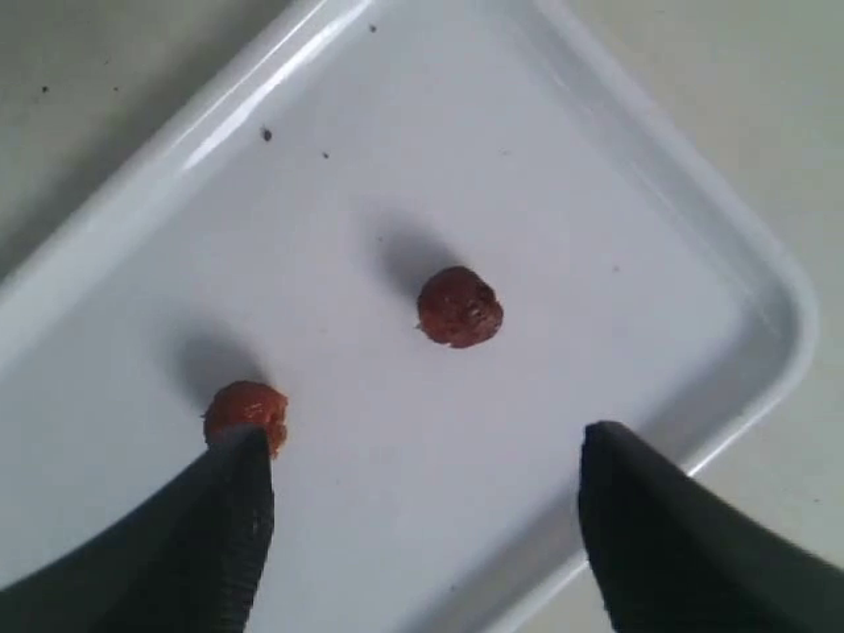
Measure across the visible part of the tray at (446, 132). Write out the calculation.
Real span ~ 20.1 cm
Edges: (149, 143), (551, 593)
Span in the image = sqrt((551 - 149)**2 + (593 - 143)**2) = 603 px
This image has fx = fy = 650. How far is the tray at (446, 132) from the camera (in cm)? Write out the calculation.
Distance from the camera = focal length * real span / span in the image = 650 * 20.1 / 603 = 21.7 cm
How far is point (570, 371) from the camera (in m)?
0.219
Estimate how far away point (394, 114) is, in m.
0.214
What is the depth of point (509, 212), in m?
0.217
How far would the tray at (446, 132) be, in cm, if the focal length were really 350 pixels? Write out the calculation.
Distance from the camera = focal length * real span / span in the image = 350 * 20.1 / 603 = 11.7 cm
